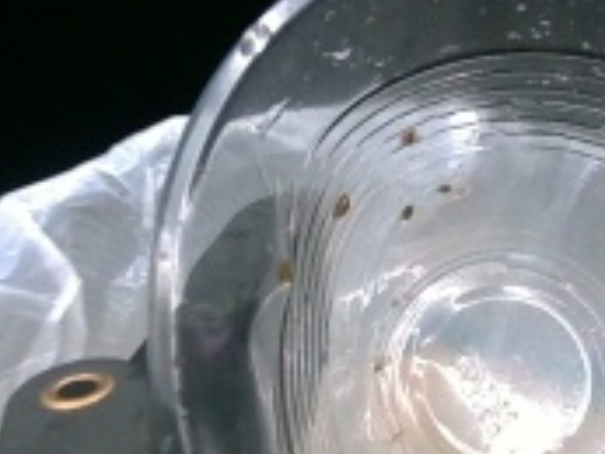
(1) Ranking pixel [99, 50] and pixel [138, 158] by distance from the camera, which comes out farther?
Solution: The farther one is pixel [99, 50].
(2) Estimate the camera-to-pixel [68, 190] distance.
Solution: Looks like 264 mm.
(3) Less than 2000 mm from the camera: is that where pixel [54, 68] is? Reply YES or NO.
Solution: YES
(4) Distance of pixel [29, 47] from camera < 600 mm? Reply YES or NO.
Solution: NO
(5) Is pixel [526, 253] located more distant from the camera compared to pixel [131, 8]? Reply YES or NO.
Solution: NO
